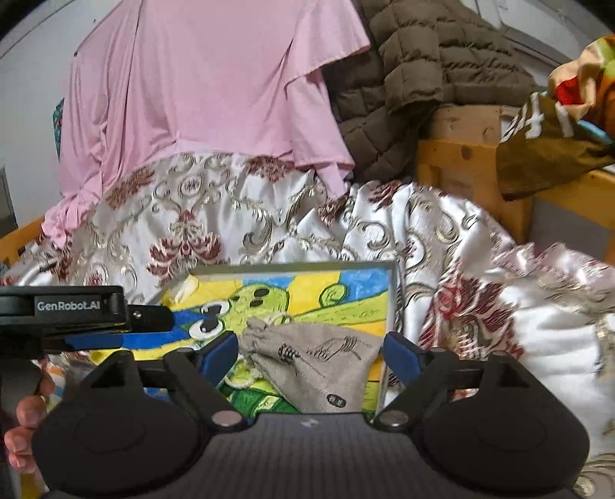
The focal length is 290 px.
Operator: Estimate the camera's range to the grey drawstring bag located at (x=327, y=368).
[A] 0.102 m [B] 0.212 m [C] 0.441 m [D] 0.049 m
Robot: B
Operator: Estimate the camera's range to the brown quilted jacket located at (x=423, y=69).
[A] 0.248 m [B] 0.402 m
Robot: B
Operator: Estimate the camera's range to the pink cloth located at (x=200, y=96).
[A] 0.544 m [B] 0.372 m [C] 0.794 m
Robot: C
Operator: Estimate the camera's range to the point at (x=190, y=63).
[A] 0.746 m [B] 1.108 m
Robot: A
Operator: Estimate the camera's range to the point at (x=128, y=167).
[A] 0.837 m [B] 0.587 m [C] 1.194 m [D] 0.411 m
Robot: A
